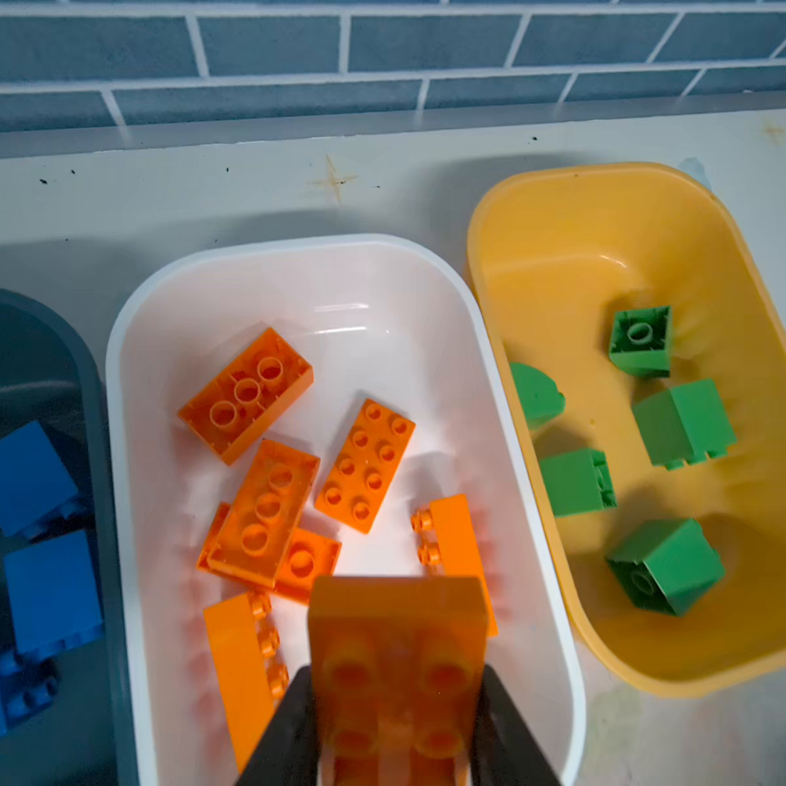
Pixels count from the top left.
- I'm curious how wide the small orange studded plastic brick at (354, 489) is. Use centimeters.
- around 3.0 cm
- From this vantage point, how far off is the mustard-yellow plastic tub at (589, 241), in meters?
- around 0.281 m
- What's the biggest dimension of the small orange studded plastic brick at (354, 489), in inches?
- around 2.4 in
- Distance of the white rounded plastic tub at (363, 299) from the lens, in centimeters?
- around 23.8 cm
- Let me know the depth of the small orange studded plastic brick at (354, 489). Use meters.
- around 0.230 m
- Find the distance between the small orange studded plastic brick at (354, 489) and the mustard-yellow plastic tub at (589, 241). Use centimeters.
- around 20.9 cm
